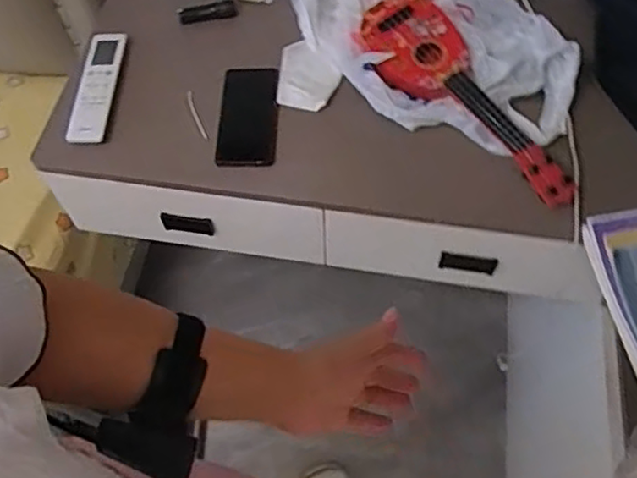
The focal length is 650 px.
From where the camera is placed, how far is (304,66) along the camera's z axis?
0.90 m

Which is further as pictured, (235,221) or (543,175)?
(235,221)

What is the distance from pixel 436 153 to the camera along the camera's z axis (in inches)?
32.87

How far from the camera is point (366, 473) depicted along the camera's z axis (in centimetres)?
145.1

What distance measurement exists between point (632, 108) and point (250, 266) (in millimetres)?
967

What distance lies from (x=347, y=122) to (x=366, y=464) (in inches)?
34.42

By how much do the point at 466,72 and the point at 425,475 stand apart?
93.1cm

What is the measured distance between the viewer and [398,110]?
32.97 inches

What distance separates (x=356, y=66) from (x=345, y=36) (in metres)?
0.06

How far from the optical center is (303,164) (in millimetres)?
860

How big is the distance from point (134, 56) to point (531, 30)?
0.55 metres

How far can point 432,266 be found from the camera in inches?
35.47

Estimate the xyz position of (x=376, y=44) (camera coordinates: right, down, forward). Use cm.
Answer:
(7.7, -26.0, 84.8)

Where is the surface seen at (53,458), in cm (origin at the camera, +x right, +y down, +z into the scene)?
(-10.7, 8.7, 27.0)

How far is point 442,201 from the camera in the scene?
32.08 inches

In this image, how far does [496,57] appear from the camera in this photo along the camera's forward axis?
84.0 centimetres

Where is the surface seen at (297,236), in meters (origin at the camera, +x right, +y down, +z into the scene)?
(-0.029, -0.007, 0.890)

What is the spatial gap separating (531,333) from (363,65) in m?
0.84

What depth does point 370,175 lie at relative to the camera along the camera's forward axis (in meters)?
0.83
